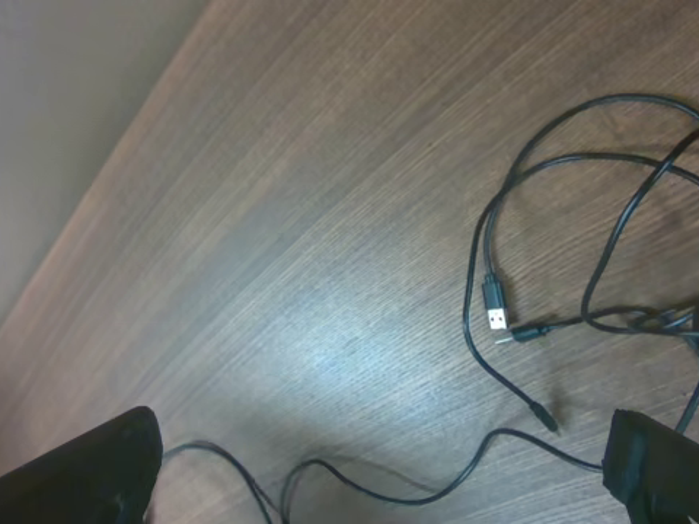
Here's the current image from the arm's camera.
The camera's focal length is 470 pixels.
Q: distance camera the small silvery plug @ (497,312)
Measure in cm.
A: Its depth is about 28.3cm.
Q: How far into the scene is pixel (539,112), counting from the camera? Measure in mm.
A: 268mm from the camera.
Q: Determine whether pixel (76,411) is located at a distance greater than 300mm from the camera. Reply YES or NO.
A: YES
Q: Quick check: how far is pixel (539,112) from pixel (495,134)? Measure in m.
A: About 0.028m apart.
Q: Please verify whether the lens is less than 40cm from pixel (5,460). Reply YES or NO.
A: NO
